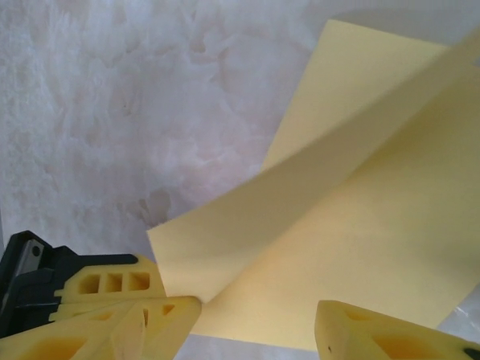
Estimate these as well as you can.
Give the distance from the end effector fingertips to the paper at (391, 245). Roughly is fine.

roughly 0.07m

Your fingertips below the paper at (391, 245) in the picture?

yes

